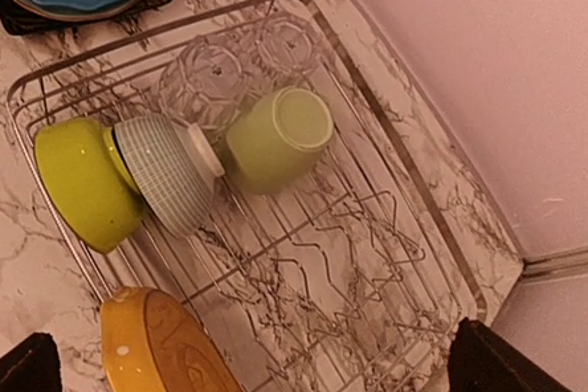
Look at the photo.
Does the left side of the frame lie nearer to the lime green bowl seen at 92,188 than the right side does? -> Yes.
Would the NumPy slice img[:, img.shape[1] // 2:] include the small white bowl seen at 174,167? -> No.
